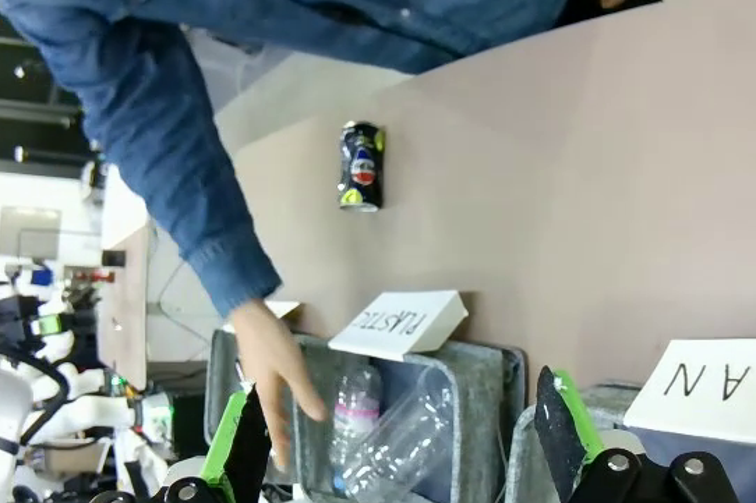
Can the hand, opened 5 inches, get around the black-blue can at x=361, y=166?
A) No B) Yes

B)

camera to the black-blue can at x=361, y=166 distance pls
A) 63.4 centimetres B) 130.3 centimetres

A)

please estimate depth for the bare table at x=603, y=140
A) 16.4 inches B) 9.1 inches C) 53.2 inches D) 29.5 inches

A)

